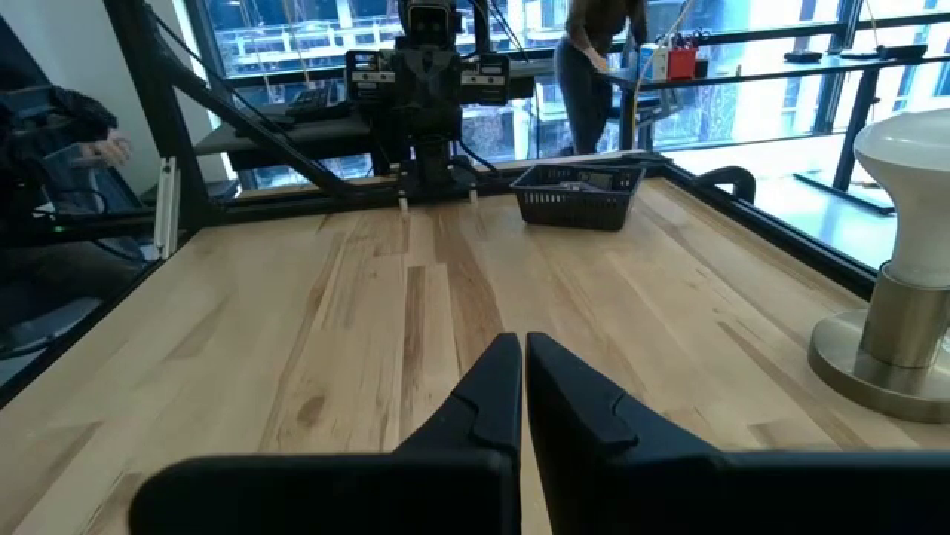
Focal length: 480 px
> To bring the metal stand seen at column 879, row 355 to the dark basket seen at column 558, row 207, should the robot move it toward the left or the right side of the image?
Left.
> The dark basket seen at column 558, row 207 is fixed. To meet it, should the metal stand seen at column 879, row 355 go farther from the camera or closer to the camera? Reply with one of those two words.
Farther.
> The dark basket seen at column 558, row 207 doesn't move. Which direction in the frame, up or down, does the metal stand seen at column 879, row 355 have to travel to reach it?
Up.
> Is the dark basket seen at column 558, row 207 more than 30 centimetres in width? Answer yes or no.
No.
